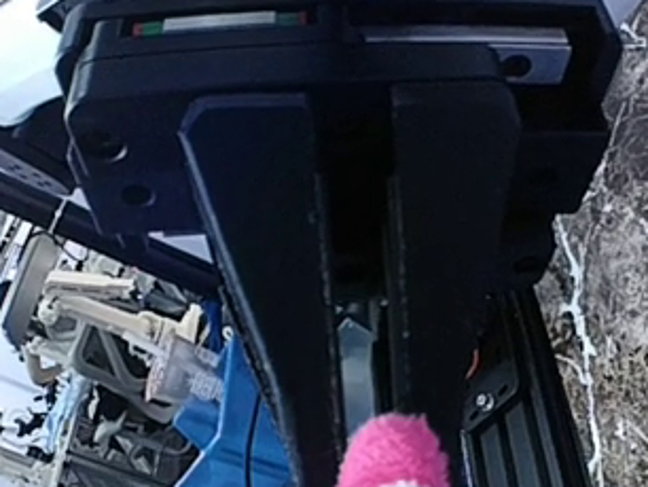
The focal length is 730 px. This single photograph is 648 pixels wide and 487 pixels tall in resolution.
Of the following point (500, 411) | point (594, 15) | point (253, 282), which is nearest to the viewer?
point (253, 282)

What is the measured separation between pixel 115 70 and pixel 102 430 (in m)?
3.442

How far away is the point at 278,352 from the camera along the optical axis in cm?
9.9

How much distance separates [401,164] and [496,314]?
0.493 meters

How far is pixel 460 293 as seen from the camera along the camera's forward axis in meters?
0.101

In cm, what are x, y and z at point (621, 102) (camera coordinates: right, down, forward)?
(24.2, -11.8, 55.4)

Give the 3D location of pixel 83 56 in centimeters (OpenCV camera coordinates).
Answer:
(-4.2, -3.3, 11.9)

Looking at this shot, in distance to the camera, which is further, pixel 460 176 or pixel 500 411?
pixel 500 411

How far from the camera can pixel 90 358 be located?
9.349 ft

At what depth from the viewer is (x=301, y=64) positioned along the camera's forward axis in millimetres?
111

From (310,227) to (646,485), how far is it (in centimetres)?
35.9

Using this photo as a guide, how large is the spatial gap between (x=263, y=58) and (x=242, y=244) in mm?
31

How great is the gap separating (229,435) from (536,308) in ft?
1.265

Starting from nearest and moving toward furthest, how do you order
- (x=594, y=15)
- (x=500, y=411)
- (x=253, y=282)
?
(x=253, y=282) → (x=594, y=15) → (x=500, y=411)

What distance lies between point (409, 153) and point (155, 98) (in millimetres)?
40

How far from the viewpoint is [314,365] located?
99 mm

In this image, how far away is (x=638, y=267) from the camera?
18.10 inches

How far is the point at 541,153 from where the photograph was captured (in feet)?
0.440

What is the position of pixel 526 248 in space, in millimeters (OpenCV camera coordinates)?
(44, 1, 153)

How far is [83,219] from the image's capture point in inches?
31.15

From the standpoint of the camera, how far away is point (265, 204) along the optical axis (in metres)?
0.104

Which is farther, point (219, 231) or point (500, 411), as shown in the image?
point (500, 411)
